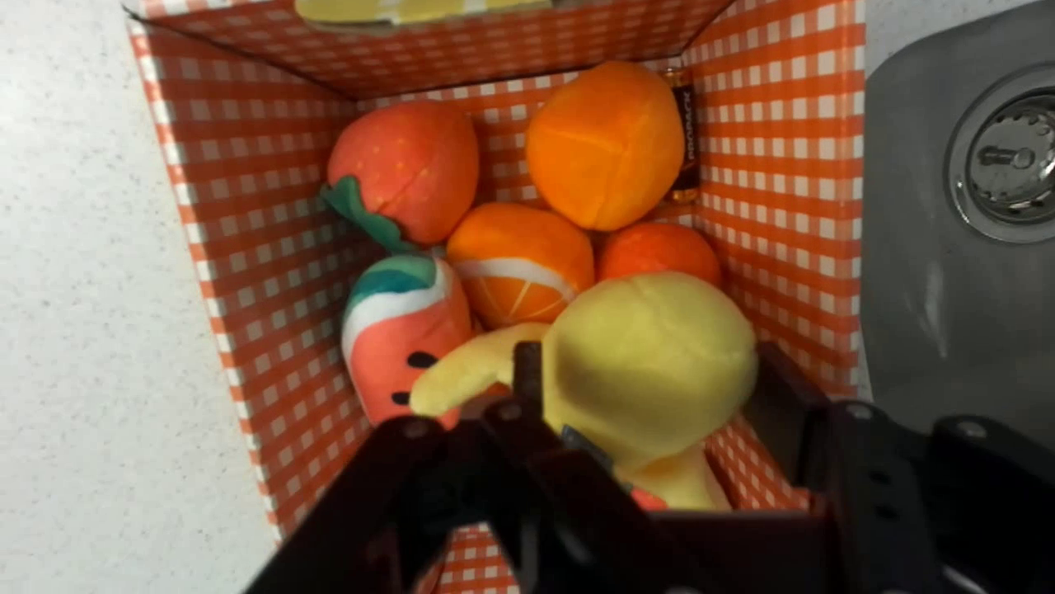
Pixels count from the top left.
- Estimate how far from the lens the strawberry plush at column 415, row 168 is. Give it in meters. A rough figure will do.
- 0.19 m.
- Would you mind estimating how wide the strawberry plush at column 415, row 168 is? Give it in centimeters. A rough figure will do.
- 5 cm.
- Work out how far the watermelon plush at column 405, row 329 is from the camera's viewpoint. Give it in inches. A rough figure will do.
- 7 in.
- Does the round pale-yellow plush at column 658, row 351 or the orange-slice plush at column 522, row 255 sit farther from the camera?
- The orange-slice plush.
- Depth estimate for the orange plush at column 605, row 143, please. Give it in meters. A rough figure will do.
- 0.20 m.
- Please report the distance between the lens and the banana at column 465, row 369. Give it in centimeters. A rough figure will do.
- 19 cm.
